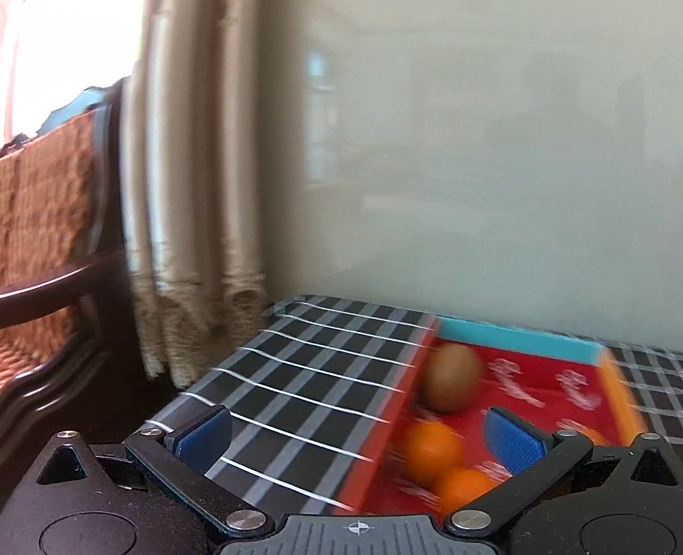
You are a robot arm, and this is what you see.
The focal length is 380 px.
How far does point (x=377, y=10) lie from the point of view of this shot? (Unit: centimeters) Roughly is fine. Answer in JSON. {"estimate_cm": 47}
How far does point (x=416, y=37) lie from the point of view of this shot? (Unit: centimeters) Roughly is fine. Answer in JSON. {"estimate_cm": 46}
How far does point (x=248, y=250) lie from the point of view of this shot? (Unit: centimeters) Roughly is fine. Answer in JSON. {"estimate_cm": 57}
